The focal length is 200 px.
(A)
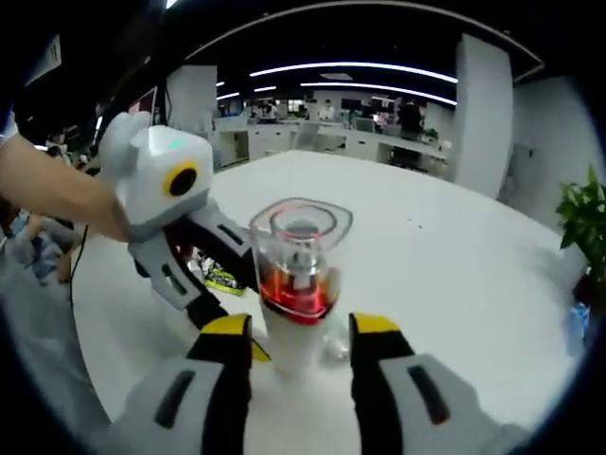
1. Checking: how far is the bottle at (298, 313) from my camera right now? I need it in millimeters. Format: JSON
{"estimate_mm": 86}
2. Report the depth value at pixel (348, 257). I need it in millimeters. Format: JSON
{"estimate_mm": 307}
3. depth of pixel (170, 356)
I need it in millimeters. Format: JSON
{"estimate_mm": 149}
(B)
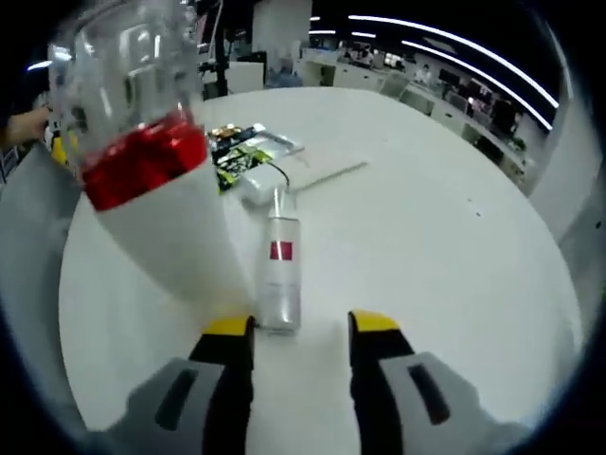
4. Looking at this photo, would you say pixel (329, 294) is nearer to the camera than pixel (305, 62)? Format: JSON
{"estimate": true}
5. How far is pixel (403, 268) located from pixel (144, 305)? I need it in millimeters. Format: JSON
{"estimate_mm": 233}
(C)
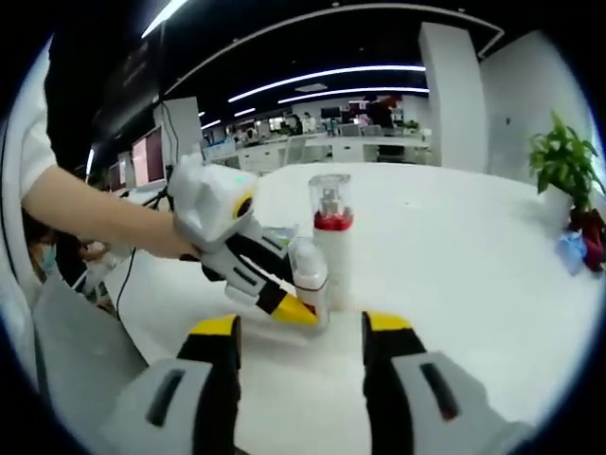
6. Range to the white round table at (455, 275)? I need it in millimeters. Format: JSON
{"estimate_mm": 239}
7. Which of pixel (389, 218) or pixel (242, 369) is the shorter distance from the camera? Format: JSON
{"estimate": "pixel (242, 369)"}
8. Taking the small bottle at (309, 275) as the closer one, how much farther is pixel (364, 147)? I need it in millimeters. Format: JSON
{"estimate_mm": 1980}
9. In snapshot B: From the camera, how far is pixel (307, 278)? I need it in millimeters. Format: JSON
{"estimate_mm": 153}
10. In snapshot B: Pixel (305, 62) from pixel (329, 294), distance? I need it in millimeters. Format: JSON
{"estimate_mm": 3747}
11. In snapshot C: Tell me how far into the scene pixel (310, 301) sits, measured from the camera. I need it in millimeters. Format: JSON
{"estimate_mm": 180}
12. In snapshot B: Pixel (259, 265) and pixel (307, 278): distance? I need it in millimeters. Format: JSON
{"estimate_mm": 39}
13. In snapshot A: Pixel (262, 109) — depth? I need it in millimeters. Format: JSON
{"estimate_mm": 4534}
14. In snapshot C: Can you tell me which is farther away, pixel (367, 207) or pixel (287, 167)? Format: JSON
{"estimate": "pixel (287, 167)"}
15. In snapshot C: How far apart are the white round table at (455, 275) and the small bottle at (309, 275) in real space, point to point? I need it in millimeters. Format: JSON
{"estimate_mm": 251}
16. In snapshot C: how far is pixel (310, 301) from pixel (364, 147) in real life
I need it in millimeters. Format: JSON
{"estimate_mm": 2335}
